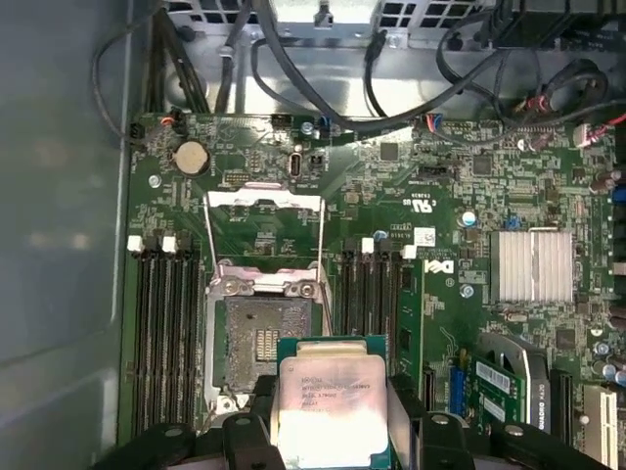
Along the viewing direction, how far away is the cpu cover near <262, 194>?
(A) 9.1 centimeters (B) 38.7 centimeters (C) 14.8 centimeters (D) 23.9 centimeters
D
From this vantage point, how far off is the spot at pixel <415, 119>?
(A) 11.8 centimeters (B) 16.9 centimeters (C) 24.3 centimeters (D) 8.2 centimeters
C
Between the spot at pixel <187, 435> and the spot at pixel <245, 334>, what's closest to the camera?
(A) the spot at pixel <245, 334> (B) the spot at pixel <187, 435>
B
camera to the spot at pixel <545, 249> distance pls
(A) 23.0 centimeters (B) 47.7 centimeters
A
Judge whether the spot at pixel <157, 282> lies more than 12 centimeters away from the camera.
(A) Yes (B) No
A
Quick one: depth of the spot at pixel <295, 314>?
(A) 23.3 centimeters (B) 15.5 centimeters (C) 52.6 centimeters (D) 35.0 centimeters
A
What is the distance between the camera and the spot at pixel <398, 62>?
(A) 25.9 centimeters (B) 14.3 centimeters
A
